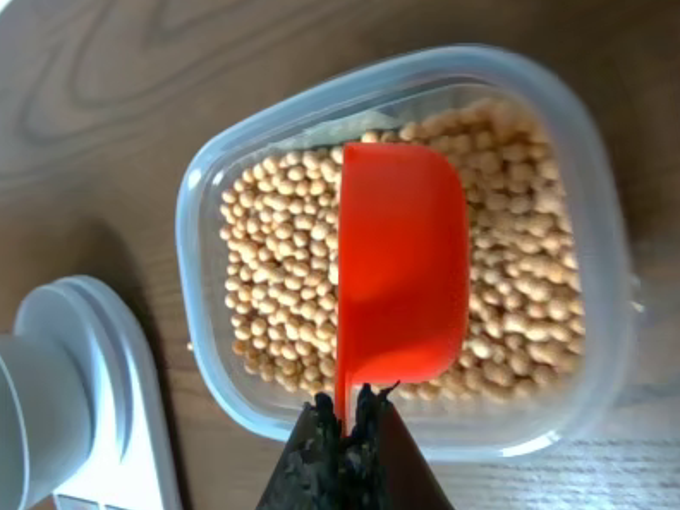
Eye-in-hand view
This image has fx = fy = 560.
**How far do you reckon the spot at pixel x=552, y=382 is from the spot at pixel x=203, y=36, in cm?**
About 26.2 cm

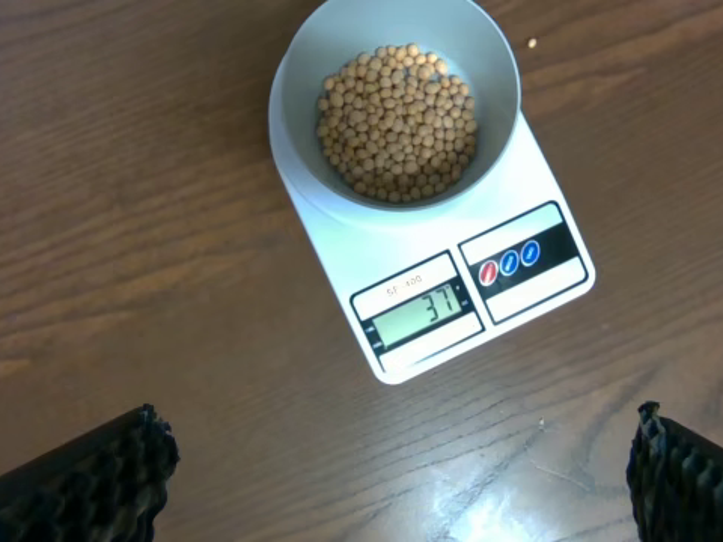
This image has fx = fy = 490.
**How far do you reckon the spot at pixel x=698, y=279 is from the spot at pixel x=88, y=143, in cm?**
About 41.4 cm

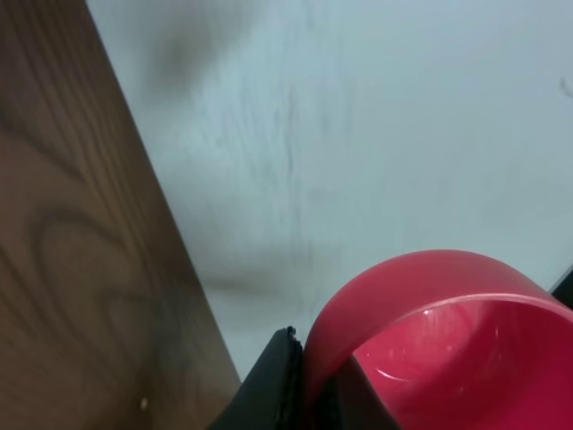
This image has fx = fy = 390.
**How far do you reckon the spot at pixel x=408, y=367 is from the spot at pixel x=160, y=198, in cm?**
About 33.4 cm

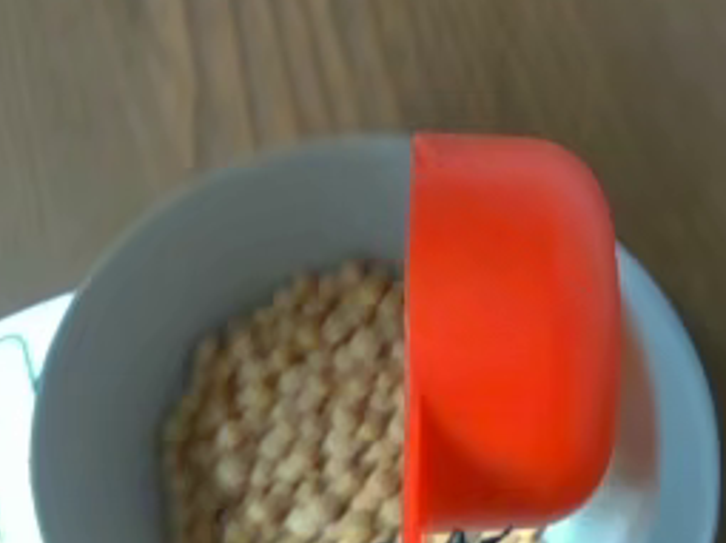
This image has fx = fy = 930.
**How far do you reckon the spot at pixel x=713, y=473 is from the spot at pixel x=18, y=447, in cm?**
About 17.5 cm

